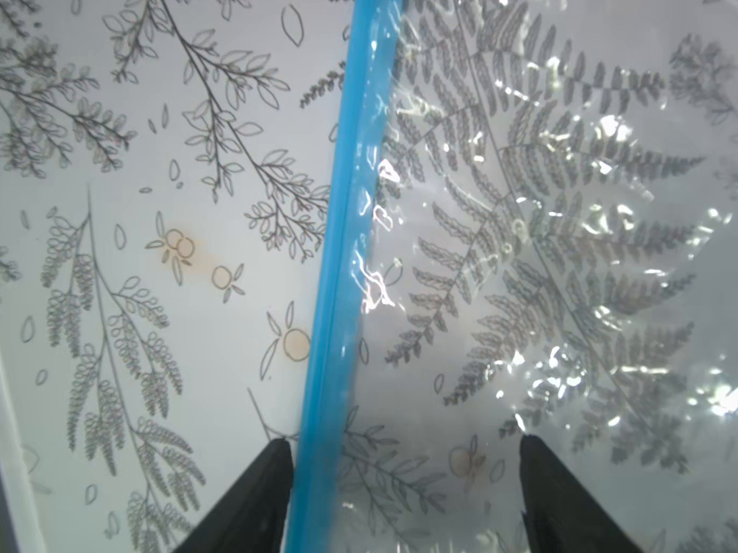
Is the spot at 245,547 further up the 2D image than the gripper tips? No.
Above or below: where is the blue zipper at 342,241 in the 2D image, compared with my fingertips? The blue zipper at 342,241 appears above the fingertips in the 2D image.
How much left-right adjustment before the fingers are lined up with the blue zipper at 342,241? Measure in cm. For the blue zipper at 342,241: 1.8 centimeters to the left.
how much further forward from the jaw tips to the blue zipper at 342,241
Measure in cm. The blue zipper at 342,241 is 3.2 centimeters ahead.
